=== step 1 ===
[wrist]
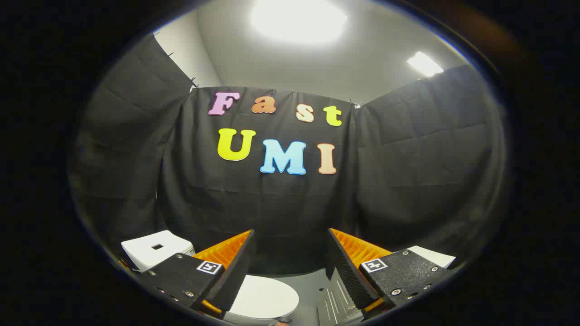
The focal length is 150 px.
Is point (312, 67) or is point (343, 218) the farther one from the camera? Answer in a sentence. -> That would be point (312, 67).
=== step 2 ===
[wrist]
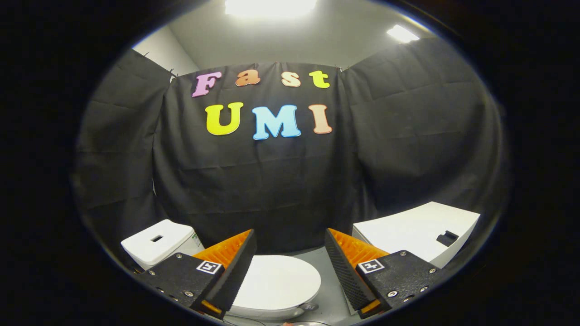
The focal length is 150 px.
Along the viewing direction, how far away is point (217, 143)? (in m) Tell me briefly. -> 1.02 metres from the camera.
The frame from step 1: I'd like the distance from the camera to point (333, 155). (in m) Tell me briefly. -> Around 1.33 metres.
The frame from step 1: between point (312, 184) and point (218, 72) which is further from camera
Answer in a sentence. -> Point (218, 72) is the farther one.
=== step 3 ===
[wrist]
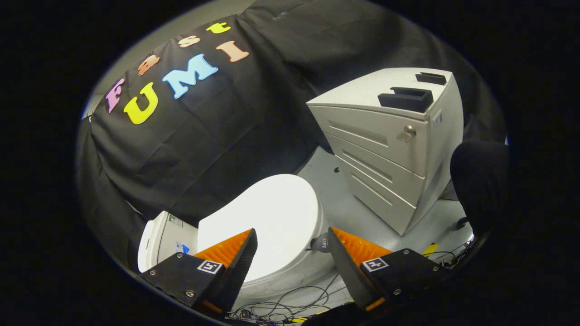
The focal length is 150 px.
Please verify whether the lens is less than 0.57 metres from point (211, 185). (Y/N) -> N
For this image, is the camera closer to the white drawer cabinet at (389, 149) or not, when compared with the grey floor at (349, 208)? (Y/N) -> Y
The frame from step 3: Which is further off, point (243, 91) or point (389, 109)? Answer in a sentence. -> Point (243, 91) is further away.
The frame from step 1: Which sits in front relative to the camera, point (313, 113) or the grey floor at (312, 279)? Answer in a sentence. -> That's the grey floor at (312, 279).
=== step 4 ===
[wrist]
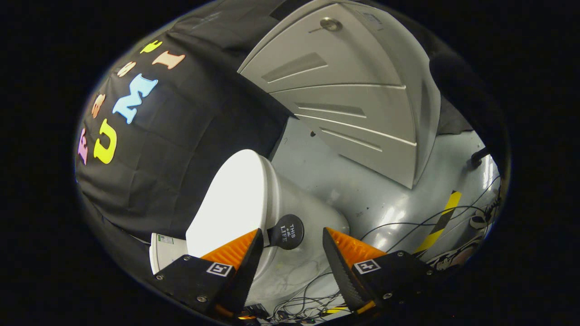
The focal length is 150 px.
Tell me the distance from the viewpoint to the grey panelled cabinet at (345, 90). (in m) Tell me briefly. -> Around 0.18 metres.
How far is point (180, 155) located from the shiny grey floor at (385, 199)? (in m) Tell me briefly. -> Around 1.10 metres, point to point.
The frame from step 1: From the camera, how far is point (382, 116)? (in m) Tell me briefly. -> Approximately 1.16 metres.
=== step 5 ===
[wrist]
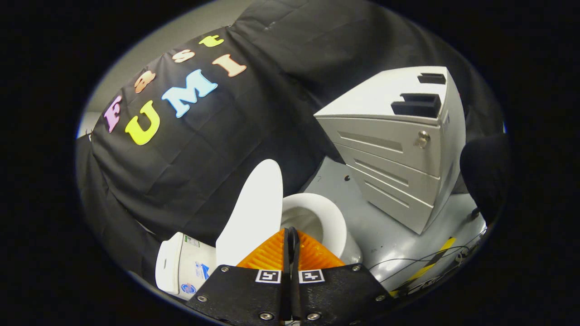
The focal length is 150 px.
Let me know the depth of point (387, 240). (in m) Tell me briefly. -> 0.47 metres from the camera.
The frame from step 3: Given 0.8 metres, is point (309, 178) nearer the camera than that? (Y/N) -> N
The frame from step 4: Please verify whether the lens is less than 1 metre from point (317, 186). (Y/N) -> Y
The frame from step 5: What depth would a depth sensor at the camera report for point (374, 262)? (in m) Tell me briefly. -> Close to 0.43 metres.
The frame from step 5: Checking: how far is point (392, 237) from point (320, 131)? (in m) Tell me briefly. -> ~1.03 metres
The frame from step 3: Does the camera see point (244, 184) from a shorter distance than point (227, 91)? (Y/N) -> N
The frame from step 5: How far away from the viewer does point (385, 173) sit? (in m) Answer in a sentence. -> It's 0.35 metres away.
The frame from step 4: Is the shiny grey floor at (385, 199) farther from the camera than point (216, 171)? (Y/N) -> N
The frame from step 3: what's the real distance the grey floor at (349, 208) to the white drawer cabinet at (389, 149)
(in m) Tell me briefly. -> Looks like 0.52 metres.
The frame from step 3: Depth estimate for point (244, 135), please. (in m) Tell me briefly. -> About 0.97 metres.
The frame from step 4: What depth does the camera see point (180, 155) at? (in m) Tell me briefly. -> Estimated at 0.74 metres.
